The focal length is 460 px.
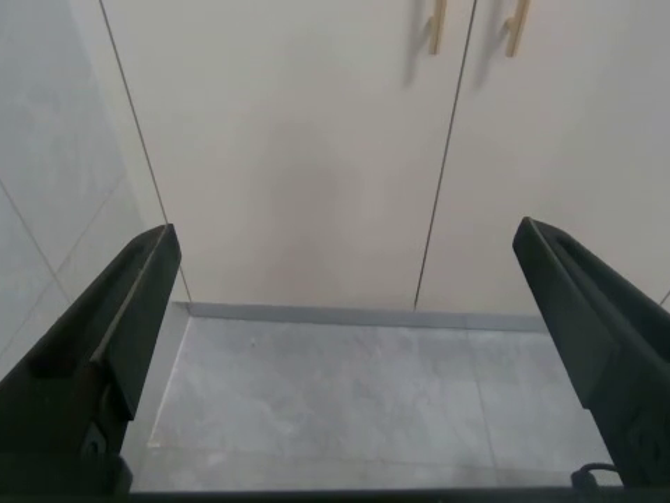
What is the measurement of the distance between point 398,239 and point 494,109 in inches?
9.02

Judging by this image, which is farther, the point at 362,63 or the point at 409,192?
the point at 409,192

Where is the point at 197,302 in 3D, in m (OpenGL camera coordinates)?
(-0.247, -0.092, -0.800)

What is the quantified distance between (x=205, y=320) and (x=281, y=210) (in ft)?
1.20

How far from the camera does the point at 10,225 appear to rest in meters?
0.41

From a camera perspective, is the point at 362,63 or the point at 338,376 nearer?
the point at 362,63

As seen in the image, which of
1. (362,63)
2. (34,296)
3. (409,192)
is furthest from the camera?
(409,192)

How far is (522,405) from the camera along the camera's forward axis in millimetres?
795

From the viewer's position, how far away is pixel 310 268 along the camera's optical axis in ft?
2.44

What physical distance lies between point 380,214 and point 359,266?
0.11m

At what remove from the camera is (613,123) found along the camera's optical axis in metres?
0.56

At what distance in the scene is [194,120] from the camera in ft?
1.88

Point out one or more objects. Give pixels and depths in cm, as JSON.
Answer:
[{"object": "gold door handles", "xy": [437, 25], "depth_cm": 47.4}, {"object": "double cabinet doors", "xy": [288, 154], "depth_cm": 60.4}]

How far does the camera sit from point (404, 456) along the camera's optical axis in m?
0.72

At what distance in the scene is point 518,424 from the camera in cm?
77.1

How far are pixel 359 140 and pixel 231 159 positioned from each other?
173 millimetres

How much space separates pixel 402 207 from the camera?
65.8 cm

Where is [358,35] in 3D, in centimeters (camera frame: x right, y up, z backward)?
(2.4, 23.6, -50.3)
